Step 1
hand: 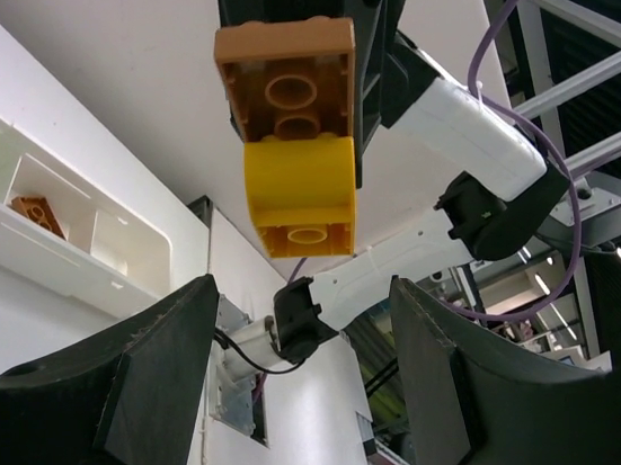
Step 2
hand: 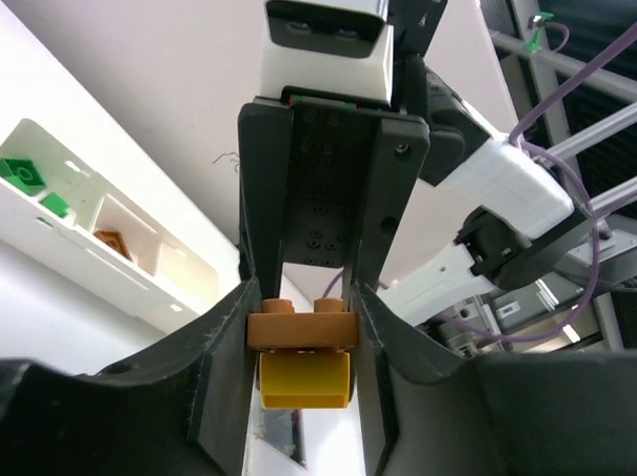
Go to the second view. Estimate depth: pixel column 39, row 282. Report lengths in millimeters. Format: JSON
{"answer_mm": 369}
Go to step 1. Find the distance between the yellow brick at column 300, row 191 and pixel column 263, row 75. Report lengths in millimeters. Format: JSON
{"answer_mm": 32}
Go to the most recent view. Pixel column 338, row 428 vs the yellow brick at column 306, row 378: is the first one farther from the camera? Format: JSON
{"answer": true}
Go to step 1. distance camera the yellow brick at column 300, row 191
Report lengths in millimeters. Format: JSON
{"answer_mm": 124}
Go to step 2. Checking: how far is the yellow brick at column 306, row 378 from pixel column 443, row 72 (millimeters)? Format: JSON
{"answer_mm": 667}
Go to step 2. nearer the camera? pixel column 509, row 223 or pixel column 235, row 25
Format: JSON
{"answer": "pixel column 509, row 223"}
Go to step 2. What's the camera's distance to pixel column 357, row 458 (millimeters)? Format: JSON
{"answer_mm": 764}
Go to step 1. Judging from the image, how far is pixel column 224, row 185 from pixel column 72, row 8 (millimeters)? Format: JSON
{"answer_mm": 337}
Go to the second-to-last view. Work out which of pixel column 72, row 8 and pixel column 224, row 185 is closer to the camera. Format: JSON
{"answer": "pixel column 72, row 8"}
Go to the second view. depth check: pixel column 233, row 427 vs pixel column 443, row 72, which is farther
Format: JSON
{"answer": "pixel column 443, row 72"}
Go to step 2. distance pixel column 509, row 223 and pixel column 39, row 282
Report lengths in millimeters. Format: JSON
{"answer_mm": 450}
